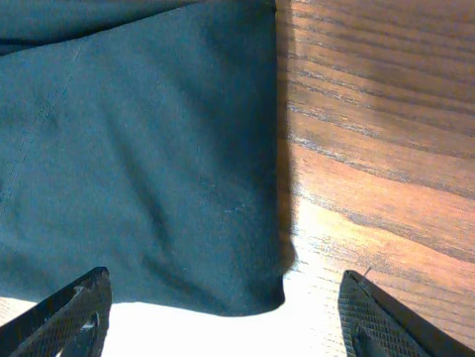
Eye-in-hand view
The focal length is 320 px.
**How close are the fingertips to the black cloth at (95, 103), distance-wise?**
~133 millimeters.

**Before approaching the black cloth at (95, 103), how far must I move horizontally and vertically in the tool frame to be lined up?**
73 millimeters to the left, 34 millimeters up.

